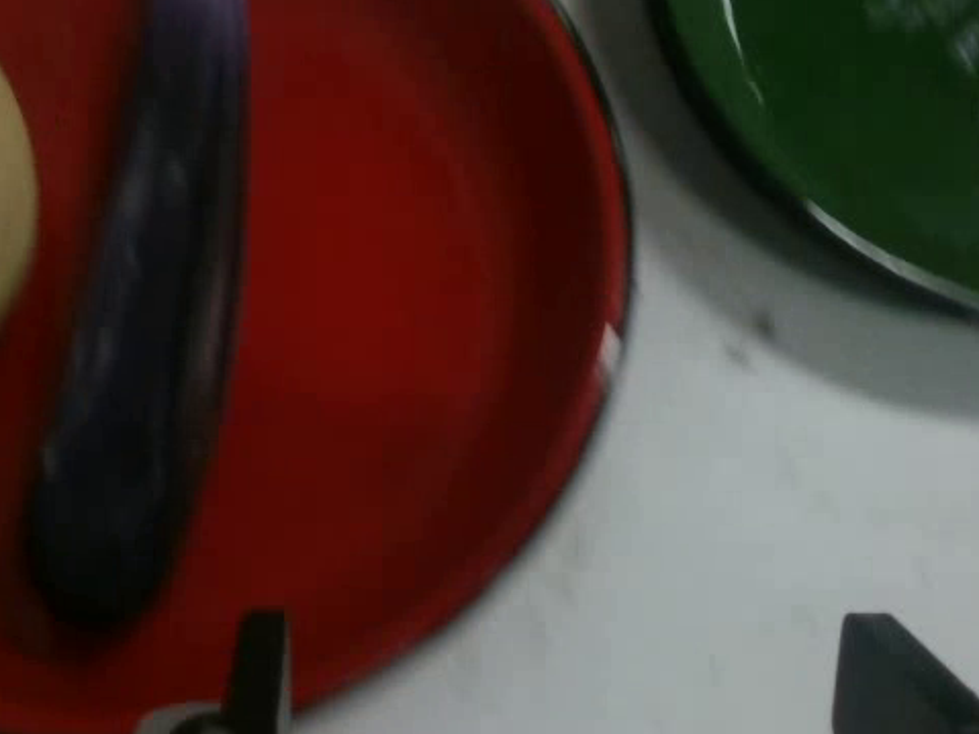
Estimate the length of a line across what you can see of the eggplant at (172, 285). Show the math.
Actual size ≈ 3.7 cm
Edges: (89, 267), (237, 300)
Apparent size = √((237 − 89)² + (300 − 267)²) = 152 px
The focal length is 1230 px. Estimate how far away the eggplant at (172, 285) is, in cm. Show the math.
Distance from the camera = focal length × actual size / apparent size = 1230 × 3.7 / 152 = 29.9 cm
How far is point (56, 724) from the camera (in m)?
0.268
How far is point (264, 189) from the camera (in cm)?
33.4
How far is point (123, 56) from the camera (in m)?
0.341
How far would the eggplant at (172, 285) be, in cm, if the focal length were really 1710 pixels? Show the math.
Distance from the camera = focal length × actual size / apparent size = 1710 × 3.7 / 152 = 41.6 cm
